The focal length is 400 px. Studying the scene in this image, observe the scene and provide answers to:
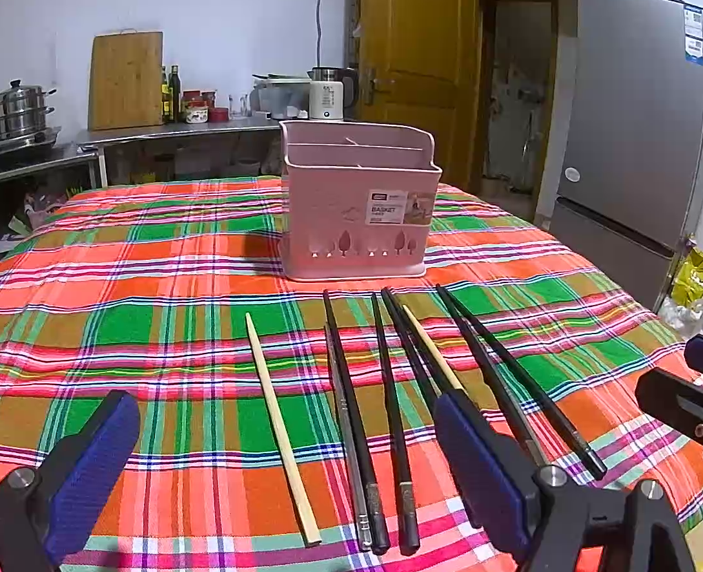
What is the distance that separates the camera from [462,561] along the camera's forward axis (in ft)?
0.495

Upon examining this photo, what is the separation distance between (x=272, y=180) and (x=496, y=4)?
358.8 cm

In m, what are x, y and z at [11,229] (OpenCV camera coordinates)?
(-1.172, -0.200, 1.000)

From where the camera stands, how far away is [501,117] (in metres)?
3.535

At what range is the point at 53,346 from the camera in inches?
9.37

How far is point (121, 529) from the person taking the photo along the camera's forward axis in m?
0.138

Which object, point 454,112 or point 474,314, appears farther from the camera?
point 454,112

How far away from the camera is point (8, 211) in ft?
3.344

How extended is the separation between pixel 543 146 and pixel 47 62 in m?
3.379

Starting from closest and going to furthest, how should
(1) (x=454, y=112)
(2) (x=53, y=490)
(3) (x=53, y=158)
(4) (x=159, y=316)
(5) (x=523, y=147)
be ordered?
1. (2) (x=53, y=490)
2. (4) (x=159, y=316)
3. (3) (x=53, y=158)
4. (1) (x=454, y=112)
5. (5) (x=523, y=147)

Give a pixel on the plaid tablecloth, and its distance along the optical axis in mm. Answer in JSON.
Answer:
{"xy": [164, 322], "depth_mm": 287}

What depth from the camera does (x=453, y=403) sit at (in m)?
0.107

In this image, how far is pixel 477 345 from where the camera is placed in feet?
0.995

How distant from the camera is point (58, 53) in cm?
110.9

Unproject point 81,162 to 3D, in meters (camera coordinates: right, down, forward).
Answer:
(-0.868, -0.411, 1.030)

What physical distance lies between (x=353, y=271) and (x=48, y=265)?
327 mm

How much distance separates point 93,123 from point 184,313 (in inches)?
61.48
